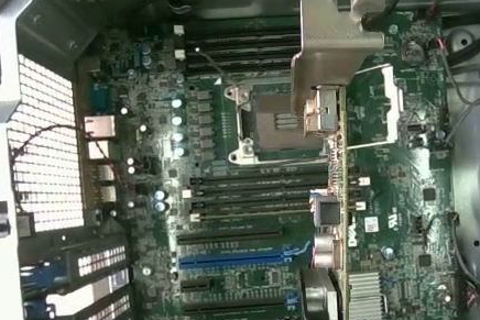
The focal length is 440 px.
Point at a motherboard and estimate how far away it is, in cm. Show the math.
Position in the image: (221, 176)
Edges: (114, 209), (449, 175)
Size in pixels = √((449 − 114)² + (209 − 175)²) = 337 px
Real size ≈ 29.3 cm
Distance from the camera = focal length × real size / size in pixels = 440 × 29.3 / 337 = 38.3 cm
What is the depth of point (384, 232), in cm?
38.1
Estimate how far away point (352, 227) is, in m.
0.38
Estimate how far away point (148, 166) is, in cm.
36.7
